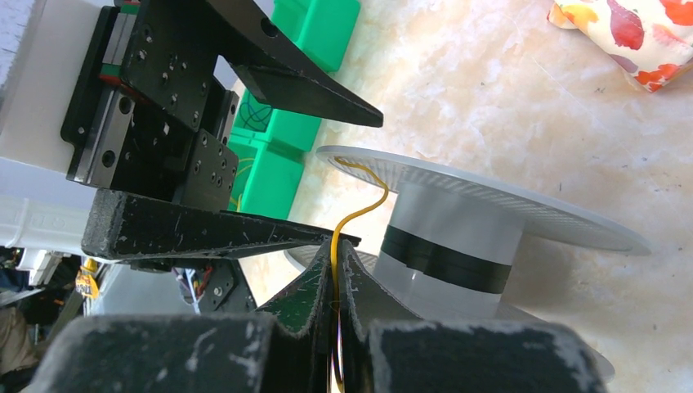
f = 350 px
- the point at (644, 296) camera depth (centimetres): 23.9
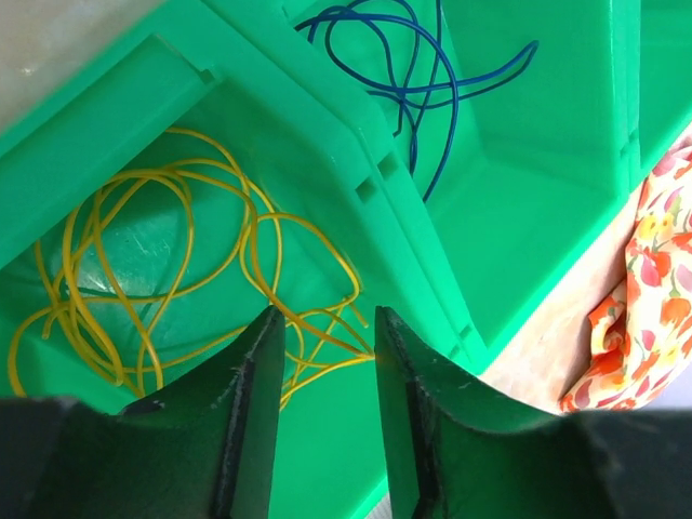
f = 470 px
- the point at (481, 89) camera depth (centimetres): 23.0
